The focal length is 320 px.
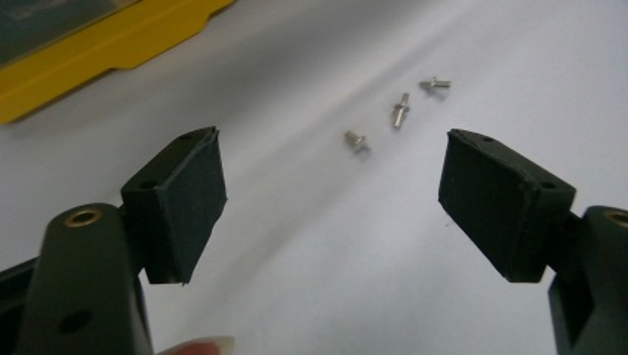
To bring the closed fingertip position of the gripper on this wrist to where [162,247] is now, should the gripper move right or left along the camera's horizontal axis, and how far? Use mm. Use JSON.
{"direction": "left", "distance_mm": 41}

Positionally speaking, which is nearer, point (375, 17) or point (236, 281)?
point (236, 281)

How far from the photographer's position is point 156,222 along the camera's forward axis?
0.074m

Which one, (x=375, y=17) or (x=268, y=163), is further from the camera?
(x=375, y=17)

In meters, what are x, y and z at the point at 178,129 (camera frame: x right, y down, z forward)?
(-0.074, -0.026, 0.176)

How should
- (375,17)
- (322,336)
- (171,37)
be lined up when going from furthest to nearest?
(375,17), (171,37), (322,336)

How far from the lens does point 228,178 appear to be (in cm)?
16.7

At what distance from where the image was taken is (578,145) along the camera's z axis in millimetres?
182

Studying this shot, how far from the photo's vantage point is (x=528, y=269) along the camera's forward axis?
78mm

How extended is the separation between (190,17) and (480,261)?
0.676 ft

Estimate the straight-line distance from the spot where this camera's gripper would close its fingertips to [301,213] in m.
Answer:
0.060

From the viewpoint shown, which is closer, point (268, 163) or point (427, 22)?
point (268, 163)

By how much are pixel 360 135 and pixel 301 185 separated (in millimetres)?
44

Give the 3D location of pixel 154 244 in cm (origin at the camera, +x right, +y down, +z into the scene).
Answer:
(-3.8, 1.6, 7.6)

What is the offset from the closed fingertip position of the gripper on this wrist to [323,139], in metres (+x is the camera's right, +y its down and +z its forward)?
(0.001, -0.016, 0.069)

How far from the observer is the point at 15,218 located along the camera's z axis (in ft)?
0.511

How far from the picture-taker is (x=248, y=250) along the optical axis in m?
0.155

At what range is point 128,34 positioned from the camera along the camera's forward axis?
169 millimetres

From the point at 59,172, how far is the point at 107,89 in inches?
2.07

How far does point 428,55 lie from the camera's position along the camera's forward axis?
0.655ft

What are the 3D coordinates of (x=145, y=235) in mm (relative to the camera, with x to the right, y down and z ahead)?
(-39, 14, 75)

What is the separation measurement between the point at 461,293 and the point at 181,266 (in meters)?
0.131

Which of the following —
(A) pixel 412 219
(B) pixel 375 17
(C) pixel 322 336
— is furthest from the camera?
(B) pixel 375 17

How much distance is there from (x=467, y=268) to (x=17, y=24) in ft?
0.788

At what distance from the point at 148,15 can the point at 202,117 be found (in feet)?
0.198

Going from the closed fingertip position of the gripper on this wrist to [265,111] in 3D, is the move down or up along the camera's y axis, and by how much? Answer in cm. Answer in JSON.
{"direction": "up", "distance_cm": 3.3}

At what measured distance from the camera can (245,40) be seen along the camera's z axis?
0.199 metres
